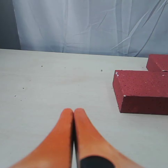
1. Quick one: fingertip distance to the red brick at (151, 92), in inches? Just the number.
12.6
